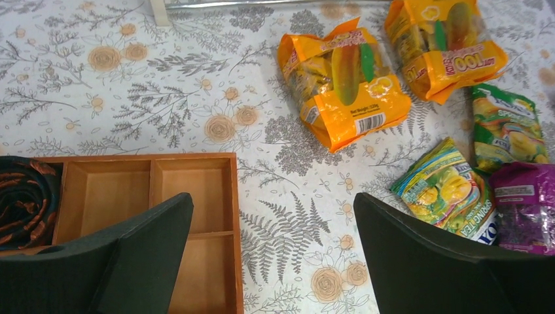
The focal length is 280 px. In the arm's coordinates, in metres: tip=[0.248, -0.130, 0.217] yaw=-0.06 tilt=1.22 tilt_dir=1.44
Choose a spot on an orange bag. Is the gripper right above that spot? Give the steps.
Orange bag: at (341, 81)
Going straight down, the gripper lands at: (244, 230)
Gap right in the picture ~ 0.109 m
Gap up in the picture ~ 0.178 m
Picture right, in the arm's axes = (cos(yaw), sin(yaw)) = (cos(-0.06), sin(-0.06)) = (0.998, -0.060)
Picture up, in the arm's axes = (-sin(yaw), cos(yaw)) = (0.060, 0.998)
Move = gap right * picture right + gap up * picture up = 0.109 * (0.998, -0.060) + 0.178 * (0.060, 0.998) = (0.119, 0.171) m
New position = tip + move = (0.248, -0.130) + (0.119, 0.171) = (0.367, 0.041) m
Distance to move = sqrt(0.119**2 + 0.171**2) = 0.208 m
Lined up (within 0.02 m)? 0.208 >= 0.02, so no
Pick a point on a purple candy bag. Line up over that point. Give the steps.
Purple candy bag: at (523, 181)
Going straight down, the gripper lands at: (244, 230)
Gap right in the picture ~ 0.345 m
Gap up in the picture ~ 0.060 m
Picture right, in the arm's axes = (cos(yaw), sin(yaw)) = (cos(-0.06), sin(-0.06)) = (0.998, -0.060)
Picture up, in the arm's axes = (-sin(yaw), cos(yaw)) = (0.060, 0.998)
Move = gap right * picture right + gap up * picture up = 0.345 * (0.998, -0.060) + 0.060 * (0.060, 0.998) = (0.348, 0.039) m
New position = tip + move = (0.248, -0.130) + (0.348, 0.039) = (0.596, -0.091) m
Distance to move = sqrt(0.348**2 + 0.039**2) = 0.350 m
Lined up before moving (within 0.02 m)? 0.350 >= 0.02, so no
